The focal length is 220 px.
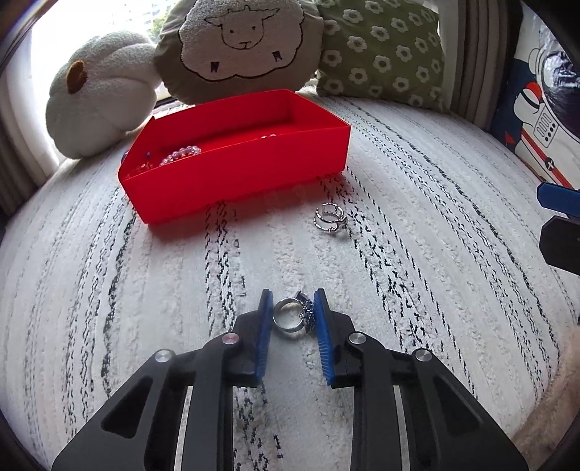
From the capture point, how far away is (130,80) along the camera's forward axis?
0.879 ft

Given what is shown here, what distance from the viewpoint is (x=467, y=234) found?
0.523 ft

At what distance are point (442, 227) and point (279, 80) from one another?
395mm

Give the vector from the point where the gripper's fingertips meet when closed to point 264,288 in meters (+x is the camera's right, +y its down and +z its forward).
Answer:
(-0.015, -0.005, 0.006)

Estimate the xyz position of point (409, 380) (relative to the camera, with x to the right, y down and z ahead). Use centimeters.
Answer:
(4.4, 5.1, 6.0)

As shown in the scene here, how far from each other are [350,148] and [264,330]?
23.7 cm

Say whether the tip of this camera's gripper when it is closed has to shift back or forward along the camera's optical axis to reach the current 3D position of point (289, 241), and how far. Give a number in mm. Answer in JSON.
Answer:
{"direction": "forward", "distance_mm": 29}

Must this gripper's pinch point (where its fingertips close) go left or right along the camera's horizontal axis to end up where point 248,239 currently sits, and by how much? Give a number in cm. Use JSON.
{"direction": "left", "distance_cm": 3.0}

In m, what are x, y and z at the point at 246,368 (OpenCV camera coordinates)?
(-0.015, 0.044, 0.067)

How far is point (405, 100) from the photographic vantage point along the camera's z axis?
1.379ft

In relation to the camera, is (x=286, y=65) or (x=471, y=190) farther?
(x=286, y=65)

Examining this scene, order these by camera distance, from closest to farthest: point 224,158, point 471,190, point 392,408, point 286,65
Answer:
point 392,408, point 224,158, point 471,190, point 286,65

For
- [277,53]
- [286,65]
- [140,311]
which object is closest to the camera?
[140,311]

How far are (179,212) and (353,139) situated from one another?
231mm

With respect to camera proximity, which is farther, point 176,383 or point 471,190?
point 471,190

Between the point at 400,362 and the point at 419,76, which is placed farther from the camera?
the point at 419,76

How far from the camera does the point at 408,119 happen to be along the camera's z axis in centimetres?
35.0

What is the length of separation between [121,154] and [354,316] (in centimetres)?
43.7

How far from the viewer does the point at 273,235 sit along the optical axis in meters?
0.16

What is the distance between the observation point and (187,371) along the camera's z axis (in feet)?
0.21

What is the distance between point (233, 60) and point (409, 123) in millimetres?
349

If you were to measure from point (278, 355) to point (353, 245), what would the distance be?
92 millimetres

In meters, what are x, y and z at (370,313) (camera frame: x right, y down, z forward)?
(0.049, 0.043, 0.122)

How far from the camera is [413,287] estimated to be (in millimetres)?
131

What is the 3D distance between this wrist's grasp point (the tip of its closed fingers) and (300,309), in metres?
0.01

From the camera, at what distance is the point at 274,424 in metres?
0.08

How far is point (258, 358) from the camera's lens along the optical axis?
7.2cm
